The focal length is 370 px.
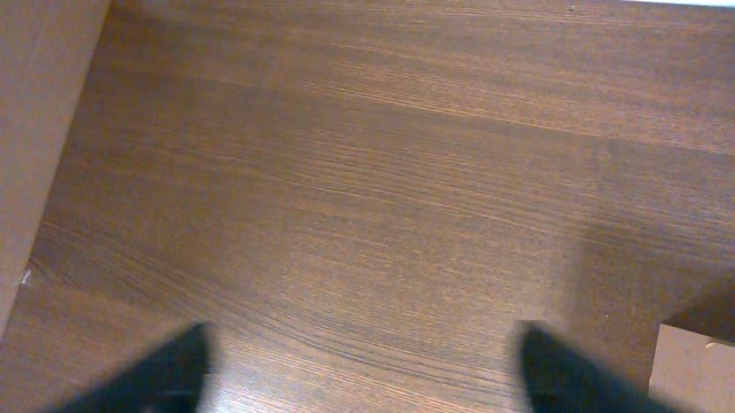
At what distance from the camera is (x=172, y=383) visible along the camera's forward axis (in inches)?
2.88

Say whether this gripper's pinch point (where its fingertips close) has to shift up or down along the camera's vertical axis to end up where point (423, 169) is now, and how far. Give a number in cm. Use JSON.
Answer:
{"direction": "up", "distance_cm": 7.4}

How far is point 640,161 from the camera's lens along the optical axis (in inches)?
14.00

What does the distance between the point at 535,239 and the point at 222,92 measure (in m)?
0.385

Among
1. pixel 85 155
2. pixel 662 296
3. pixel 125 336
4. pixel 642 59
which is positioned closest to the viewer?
pixel 662 296

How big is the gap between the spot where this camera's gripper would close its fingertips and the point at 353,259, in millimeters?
292

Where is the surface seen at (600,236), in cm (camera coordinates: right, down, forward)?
(21.9, 2.8, 35.1)

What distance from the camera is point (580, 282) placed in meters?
0.348

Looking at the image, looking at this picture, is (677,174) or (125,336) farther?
(125,336)

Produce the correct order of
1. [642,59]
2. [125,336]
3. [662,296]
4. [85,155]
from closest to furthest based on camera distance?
[662,296]
[642,59]
[125,336]
[85,155]

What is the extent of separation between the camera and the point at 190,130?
44.2 centimetres

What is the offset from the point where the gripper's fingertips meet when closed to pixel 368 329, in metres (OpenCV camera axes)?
(0.000, 0.089, 0.278)

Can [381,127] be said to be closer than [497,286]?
No

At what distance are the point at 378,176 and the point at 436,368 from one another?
0.200 metres

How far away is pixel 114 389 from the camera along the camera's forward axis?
61 millimetres

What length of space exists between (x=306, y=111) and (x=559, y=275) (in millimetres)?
313

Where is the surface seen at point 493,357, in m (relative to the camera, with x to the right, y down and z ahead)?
(0.117, 0.141, 0.350)

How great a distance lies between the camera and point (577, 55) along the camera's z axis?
1.253ft

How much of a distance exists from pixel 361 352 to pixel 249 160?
0.242 meters

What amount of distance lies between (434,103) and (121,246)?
0.395 meters

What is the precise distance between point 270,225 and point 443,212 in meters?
0.186

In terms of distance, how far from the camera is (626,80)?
1.215ft

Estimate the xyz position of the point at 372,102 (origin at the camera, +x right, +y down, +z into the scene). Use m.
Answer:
(0.004, -0.115, 0.410)

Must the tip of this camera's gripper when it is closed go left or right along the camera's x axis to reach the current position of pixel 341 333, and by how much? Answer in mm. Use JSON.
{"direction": "left", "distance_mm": 26}

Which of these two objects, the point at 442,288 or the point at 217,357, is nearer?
the point at 442,288

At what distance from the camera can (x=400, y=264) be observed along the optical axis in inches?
14.87

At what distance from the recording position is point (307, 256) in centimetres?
39.5
